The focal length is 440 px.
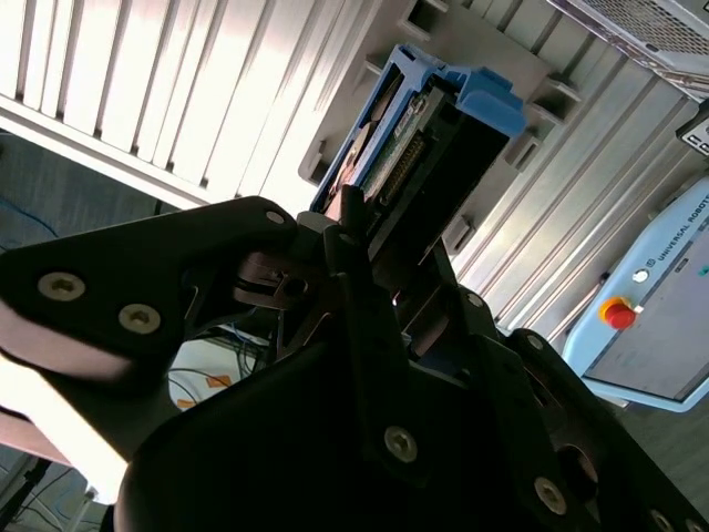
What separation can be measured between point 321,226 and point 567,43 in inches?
15.71

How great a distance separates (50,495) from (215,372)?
1279 millimetres

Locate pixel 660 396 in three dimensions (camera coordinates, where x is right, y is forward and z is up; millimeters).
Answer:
(417, 587, -180)

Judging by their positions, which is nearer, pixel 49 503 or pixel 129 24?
pixel 129 24

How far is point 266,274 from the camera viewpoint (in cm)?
10.5

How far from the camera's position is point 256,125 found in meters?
0.453

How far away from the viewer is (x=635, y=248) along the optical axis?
46.6 centimetres

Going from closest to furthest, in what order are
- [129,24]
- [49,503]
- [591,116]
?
1. [129,24]
2. [591,116]
3. [49,503]

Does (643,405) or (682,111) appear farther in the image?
(643,405)

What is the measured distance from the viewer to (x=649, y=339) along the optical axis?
537 mm

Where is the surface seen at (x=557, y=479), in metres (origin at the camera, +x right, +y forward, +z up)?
(0.035, 0.073, -0.036)

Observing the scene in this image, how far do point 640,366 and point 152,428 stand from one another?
64.2cm

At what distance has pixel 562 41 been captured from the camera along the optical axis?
15.92 inches

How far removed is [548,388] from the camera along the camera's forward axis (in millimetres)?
109

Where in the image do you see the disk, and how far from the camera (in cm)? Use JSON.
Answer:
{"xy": [444, 132], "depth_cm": 11.6}

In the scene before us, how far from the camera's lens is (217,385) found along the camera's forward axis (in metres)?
1.584

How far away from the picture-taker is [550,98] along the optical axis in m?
0.408

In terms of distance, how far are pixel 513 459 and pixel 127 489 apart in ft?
0.190
